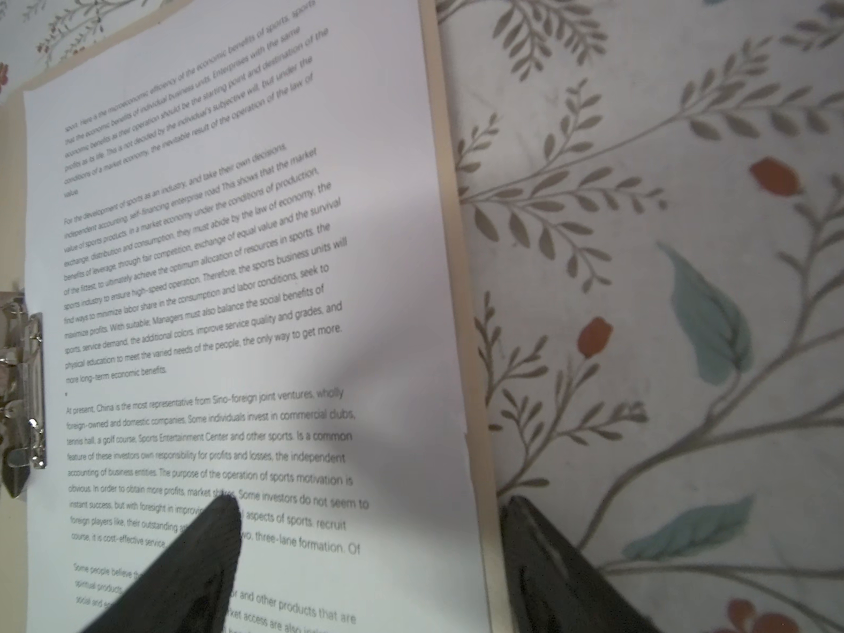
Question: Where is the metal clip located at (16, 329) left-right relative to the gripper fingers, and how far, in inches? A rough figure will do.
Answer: left by 7 in

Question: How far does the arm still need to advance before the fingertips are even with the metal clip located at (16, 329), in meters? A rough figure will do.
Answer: approximately 0.10 m

